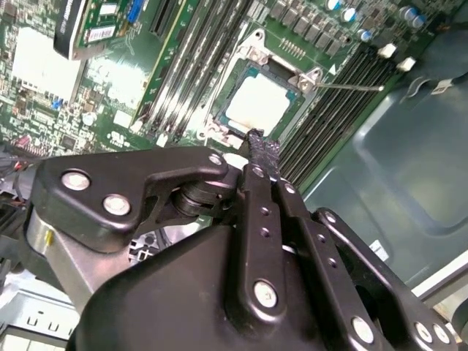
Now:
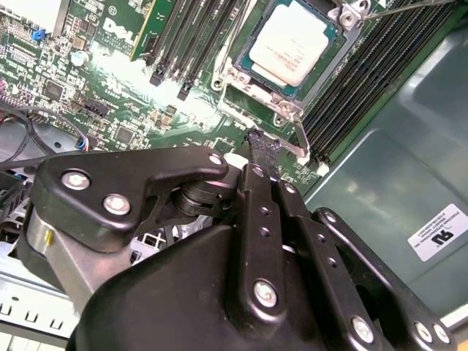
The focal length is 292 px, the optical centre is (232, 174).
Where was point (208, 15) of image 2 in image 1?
[191, 84]
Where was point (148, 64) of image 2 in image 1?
[144, 123]
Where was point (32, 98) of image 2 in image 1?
[51, 148]
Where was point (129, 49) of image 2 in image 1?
[128, 110]
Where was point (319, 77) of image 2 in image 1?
[286, 128]
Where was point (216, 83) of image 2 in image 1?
[200, 134]
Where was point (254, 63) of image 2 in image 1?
[230, 119]
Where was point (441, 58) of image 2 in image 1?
[385, 111]
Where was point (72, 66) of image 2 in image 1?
[83, 123]
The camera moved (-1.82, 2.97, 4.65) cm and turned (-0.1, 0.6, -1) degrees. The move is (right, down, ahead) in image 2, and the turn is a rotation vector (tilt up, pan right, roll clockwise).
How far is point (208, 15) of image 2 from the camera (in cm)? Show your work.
In image 1: (191, 84)
Lens distortion: small
Corrected for the turn = (191, 84) rotated by (0.1, -0.6, 1) degrees = (189, 83)
Shift in y = 83 - 15 = 68 px
Pixels from centre = 83 - 174 = -91 px
Depth = (focal length * move down - pixels from centre * move ahead) / shift = (292 * 2.97 - (-91) * 4.65) / 68 = (867.24 - (-423.15)) / 68 = 1290.39 / 68 = 19.0 cm
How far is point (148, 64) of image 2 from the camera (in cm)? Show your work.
In image 1: (144, 123)
Lens distortion: small
Corrected for the turn = (144, 123) rotated by (0.1, -0.6, 1) degrees = (142, 121)
Shift in y = 121 - 64 = 57 px
Pixels from centre = 121 - 174 = -53 px
Depth = (focal length * move down - pixels from centre * move ahead) / shift = (292 * 2.97 - (-53) * 4.65) / 57 = (867.24 - (-246.45)) / 57 = 1113.69 / 57 = 19.5 cm
